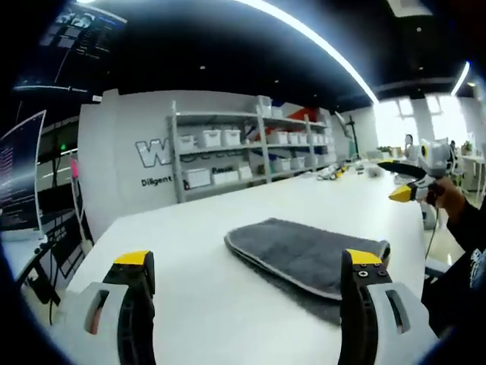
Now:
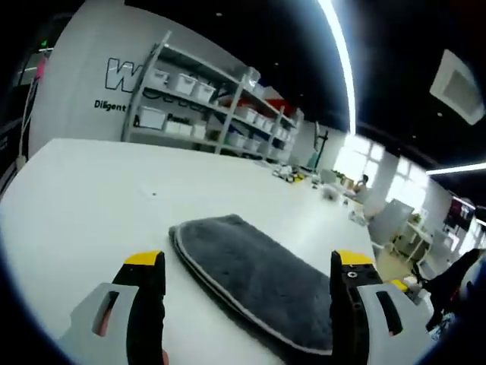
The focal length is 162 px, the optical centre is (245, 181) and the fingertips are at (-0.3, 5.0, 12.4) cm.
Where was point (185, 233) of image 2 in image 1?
[233, 235]
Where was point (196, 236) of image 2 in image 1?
[241, 235]
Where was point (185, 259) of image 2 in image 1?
[233, 249]
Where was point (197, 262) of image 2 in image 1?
[241, 249]
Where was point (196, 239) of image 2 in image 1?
[240, 237]
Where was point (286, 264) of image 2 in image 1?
[313, 237]
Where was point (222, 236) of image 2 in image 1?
[260, 231]
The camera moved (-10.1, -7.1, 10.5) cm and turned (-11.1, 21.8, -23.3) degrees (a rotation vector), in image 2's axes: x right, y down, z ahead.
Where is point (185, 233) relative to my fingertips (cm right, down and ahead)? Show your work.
Same point in image 1: (233, 235)
Lens distortion: small
Without the rotation = (233, 235) rotated by (11.1, -21.8, 23.3) degrees = (153, 184)
Shift in y = 184 − 233 = -49 px
Pixels from centre = 184 − 181 = 3 px
Depth = (focal length × move down − pixels from centre × move ahead) ÷ shift = (162 × (-7.1) − 3 × 10.5) ÷ (-49) = (-1150.2 − 31.5) ÷ (-49) = -1181.7 ÷ (-49) = 24.1 cm
Right of the camera ≈ -9.8 cm
Down from the camera ≈ 8.5 cm
Offset = (right, down, depth) − fingertips = (-9.8, 8.5, 24.1) − (-0.3, 5.0, 12.4) = (-9.5, 3.5, 11.7) cm
Between the fingers? no
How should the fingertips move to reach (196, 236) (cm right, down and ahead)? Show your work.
Same point in image 1: (241, 235)
Lens distortion: small
Without the rotation = (241, 235) rotated by (11.1, -21.8, 23.3) degrees = (162, 187)
Shift in y = 187 − 236 = -49 px
Pixels from centre = 187 − 181 = 6 px
Depth = (focal length × move down − pixels from centre × move ahead) ÷ shift = (162 × (-7.1) − 6 × 10.5) ÷ (-49) = (-1150.2 − 63) ÷ (-49) = -1213.2 ÷ (-49) = 24.8 cm
Right of the camera ≈ -8.2 cm
Down from the camera ≈ 9.0 cm
Offset = (right, down, depth) − fingertips = (-8.2, 9.0, 24.8) − (-0.3, 5.0, 12.4) = (-7.9, 4.0, 12.4) cm
Between the fingers? no
